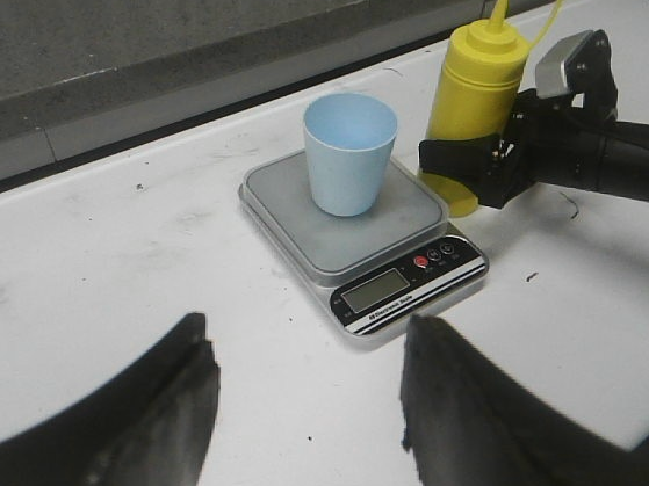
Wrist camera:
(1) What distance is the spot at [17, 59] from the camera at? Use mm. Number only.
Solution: 496
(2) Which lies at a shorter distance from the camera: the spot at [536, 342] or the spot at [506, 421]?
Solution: spot at [506, 421]
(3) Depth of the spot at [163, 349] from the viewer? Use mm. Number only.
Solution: 101
